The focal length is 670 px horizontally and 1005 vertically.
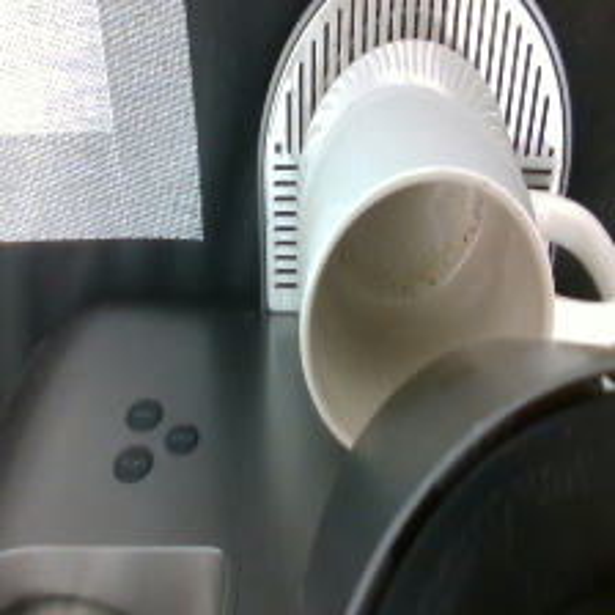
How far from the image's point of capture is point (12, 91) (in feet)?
1.114

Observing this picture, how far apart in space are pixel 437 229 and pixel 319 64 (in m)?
0.080

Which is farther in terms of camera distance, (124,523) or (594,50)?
(594,50)

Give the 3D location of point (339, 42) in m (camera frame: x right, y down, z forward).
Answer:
(0.010, -0.079, 0.303)

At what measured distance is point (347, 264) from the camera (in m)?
0.335

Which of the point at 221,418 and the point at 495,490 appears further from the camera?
the point at 221,418

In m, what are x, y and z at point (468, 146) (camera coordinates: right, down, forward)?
(0.056, -0.040, 0.250)

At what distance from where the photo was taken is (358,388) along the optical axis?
295 millimetres

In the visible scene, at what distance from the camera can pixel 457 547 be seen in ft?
0.316

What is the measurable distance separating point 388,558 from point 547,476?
0.024 m

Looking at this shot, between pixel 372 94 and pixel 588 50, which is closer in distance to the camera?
pixel 372 94

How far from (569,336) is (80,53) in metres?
0.241

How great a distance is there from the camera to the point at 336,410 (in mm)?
274

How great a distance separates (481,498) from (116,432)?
237 millimetres

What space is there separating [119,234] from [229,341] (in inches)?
2.97

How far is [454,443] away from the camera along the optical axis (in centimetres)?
9.7

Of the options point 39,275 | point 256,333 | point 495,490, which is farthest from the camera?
point 39,275

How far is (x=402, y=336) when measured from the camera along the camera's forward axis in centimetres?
32.7

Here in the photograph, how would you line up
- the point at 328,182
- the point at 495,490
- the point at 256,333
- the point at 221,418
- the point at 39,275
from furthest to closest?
1. the point at 39,275
2. the point at 256,333
3. the point at 221,418
4. the point at 328,182
5. the point at 495,490

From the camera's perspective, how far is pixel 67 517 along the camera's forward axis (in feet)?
0.898

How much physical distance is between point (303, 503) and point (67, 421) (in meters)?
0.115

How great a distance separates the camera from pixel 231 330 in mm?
353

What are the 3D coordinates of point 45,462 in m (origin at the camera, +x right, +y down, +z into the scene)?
(-0.118, 0.045, 0.295)
